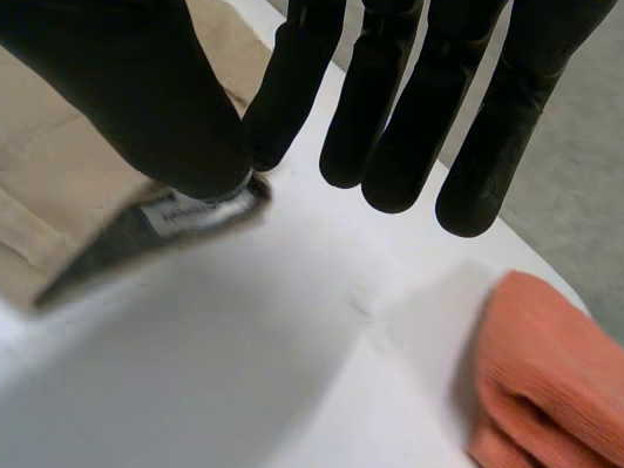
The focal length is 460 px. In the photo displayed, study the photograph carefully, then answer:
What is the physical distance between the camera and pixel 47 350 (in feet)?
0.519

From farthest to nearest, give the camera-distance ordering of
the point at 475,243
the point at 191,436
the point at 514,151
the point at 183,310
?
1. the point at 475,243
2. the point at 183,310
3. the point at 191,436
4. the point at 514,151

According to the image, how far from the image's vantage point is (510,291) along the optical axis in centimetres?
33.8

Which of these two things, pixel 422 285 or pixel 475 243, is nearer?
pixel 422 285

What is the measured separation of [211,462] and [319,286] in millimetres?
122

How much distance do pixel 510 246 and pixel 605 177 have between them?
0.458ft

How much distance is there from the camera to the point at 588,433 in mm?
215

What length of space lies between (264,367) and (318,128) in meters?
0.269

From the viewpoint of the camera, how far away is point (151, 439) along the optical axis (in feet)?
0.522

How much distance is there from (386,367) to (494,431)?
2.45 inches

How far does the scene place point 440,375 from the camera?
0.915ft

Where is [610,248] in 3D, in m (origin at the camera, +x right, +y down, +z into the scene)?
(0.370, 0.018, 0.559)

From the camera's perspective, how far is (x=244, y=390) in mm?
194

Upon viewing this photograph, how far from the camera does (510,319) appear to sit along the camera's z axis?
0.956 ft

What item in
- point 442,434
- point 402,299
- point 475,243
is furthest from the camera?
point 475,243

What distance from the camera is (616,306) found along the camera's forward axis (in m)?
0.579

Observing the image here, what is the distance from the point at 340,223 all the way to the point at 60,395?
0.706 ft

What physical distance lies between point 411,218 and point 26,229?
307mm

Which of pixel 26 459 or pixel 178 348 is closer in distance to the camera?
pixel 26 459

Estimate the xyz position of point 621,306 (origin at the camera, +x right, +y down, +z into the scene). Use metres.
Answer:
(0.395, 0.093, 0.577)

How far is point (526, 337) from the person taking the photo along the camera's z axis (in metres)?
0.269

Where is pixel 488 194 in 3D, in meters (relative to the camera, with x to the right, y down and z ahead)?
(0.045, -0.010, 0.116)
